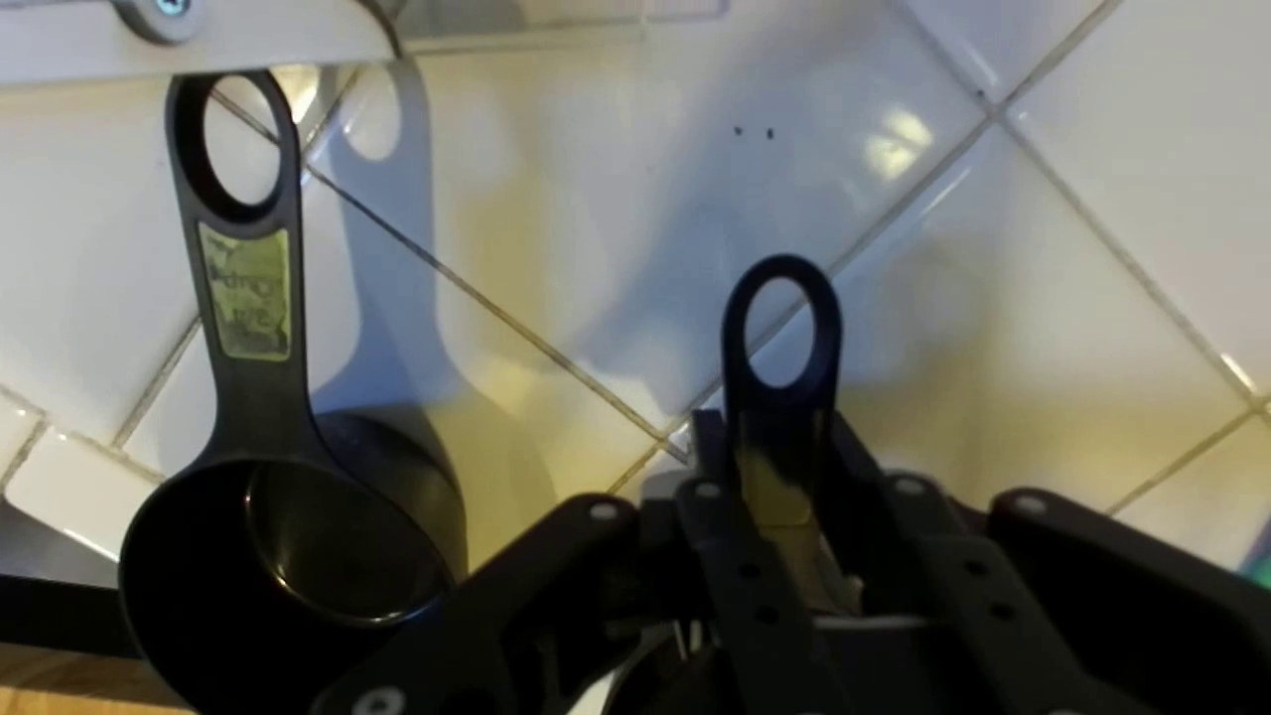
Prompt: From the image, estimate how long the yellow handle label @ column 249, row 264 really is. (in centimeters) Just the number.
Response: 2.3

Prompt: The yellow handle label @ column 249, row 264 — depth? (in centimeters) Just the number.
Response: 13.2

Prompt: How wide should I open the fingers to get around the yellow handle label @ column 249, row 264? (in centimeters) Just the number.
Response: 1.4

